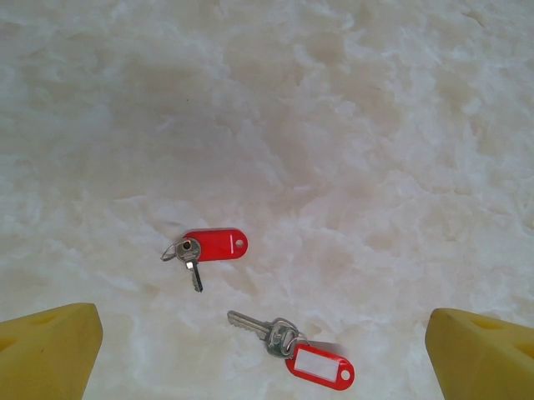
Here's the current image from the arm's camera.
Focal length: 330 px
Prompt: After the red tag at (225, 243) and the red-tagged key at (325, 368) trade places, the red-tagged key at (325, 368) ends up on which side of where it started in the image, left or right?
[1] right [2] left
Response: 2

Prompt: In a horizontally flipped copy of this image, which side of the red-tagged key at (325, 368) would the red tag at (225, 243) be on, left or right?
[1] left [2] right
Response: 2

